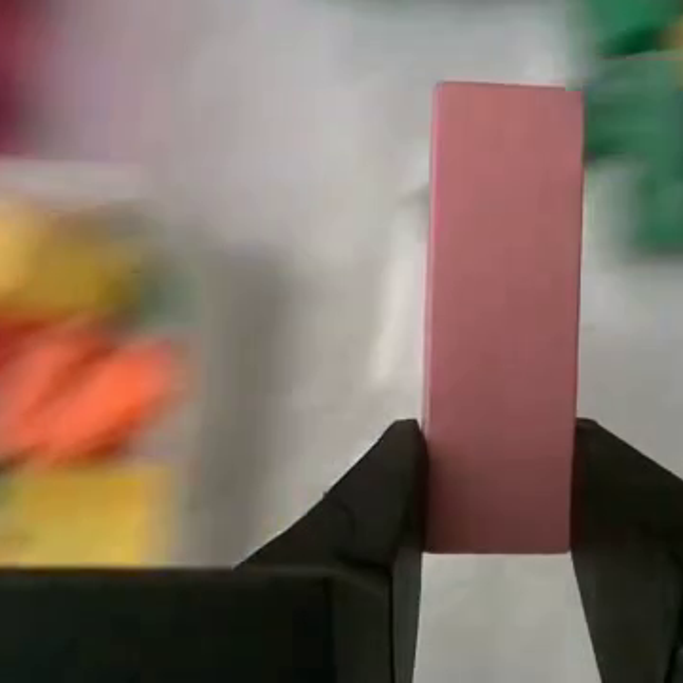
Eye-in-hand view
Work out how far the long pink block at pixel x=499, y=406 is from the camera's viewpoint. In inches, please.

3.4 inches.

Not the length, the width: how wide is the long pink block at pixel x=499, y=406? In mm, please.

22 millimeters.

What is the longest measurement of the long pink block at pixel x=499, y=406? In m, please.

0.067 meters.

